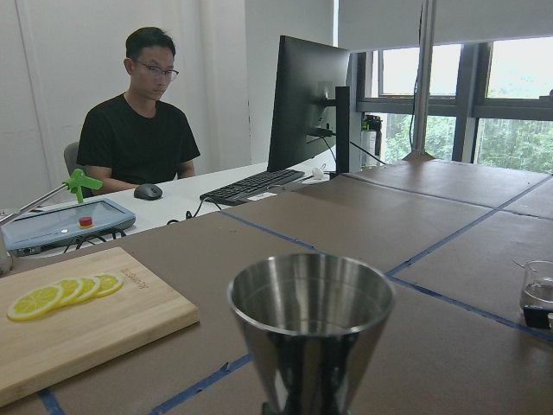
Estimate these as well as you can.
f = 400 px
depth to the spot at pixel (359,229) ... 717 millimetres.
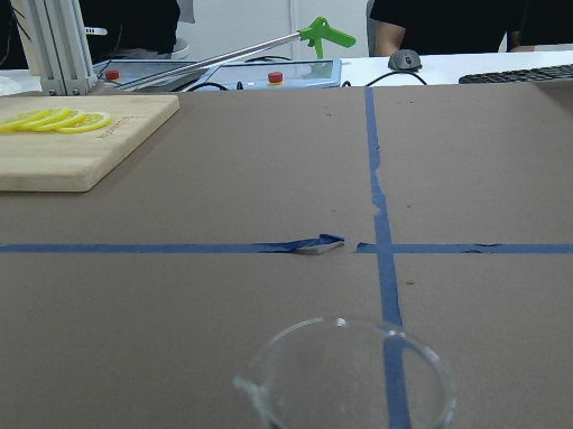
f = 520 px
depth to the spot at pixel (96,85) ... 701 millimetres.
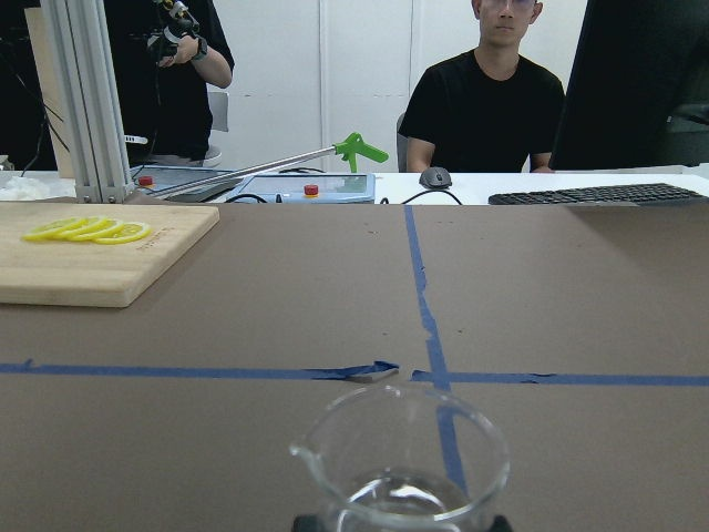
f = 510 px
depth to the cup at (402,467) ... 220 millimetres.
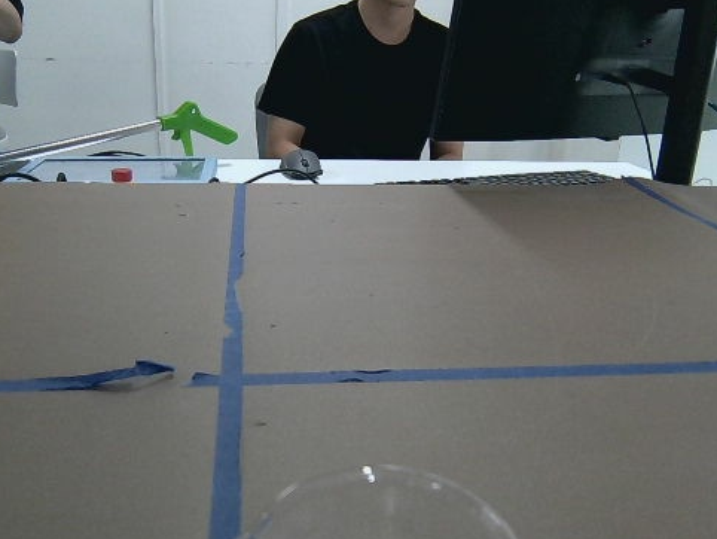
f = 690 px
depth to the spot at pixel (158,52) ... 2390 millimetres.
